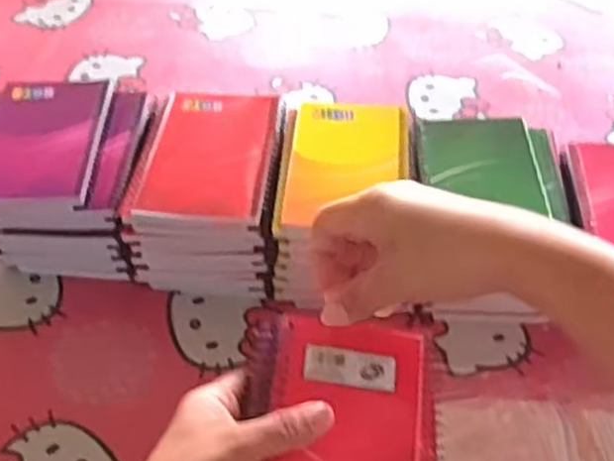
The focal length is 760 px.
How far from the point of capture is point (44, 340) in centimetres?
50.3

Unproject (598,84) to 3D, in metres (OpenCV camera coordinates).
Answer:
(0.276, -0.138, 0.714)

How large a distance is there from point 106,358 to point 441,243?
0.250 metres

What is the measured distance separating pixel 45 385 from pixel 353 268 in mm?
210

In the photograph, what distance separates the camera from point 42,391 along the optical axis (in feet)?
1.562

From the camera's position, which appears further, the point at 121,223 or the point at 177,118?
the point at 177,118

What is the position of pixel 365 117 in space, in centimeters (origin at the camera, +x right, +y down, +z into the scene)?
(4.3, -8.3, 55.3)

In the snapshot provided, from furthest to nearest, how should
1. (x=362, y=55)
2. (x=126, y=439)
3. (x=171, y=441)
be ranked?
(x=362, y=55), (x=126, y=439), (x=171, y=441)

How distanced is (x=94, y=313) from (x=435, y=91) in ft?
1.216

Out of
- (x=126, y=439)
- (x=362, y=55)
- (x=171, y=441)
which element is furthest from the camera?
(x=362, y=55)

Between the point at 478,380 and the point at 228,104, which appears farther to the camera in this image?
the point at 228,104

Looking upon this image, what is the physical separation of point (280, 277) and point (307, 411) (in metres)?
0.128

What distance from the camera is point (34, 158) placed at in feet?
1.674

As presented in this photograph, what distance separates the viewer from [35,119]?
541 mm

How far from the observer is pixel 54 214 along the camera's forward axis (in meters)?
0.498

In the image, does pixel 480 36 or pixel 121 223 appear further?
pixel 480 36

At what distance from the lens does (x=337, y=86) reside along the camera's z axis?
70.5 centimetres

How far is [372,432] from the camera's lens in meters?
0.407

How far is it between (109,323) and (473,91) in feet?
1.295

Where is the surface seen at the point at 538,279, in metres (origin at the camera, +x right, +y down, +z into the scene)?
(0.102, 0.021, 0.337)

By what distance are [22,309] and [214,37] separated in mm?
363

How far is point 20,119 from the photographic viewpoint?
54.2cm

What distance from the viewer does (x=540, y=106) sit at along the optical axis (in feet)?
2.270
